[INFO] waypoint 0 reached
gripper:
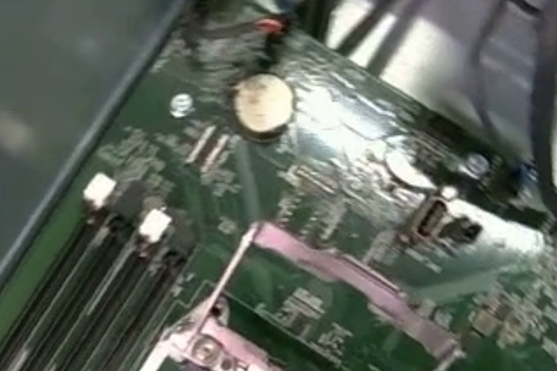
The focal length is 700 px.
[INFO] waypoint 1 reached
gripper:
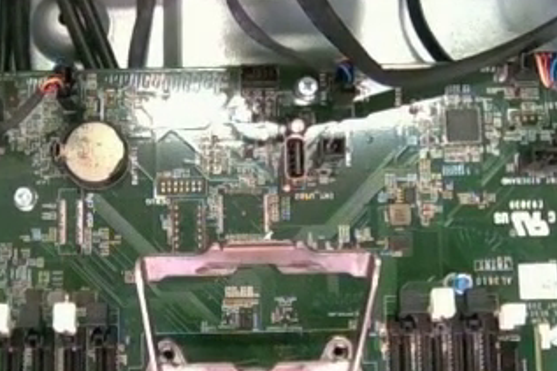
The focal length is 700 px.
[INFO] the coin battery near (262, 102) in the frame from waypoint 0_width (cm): 2.0
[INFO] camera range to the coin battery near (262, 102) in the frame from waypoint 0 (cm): 23.0
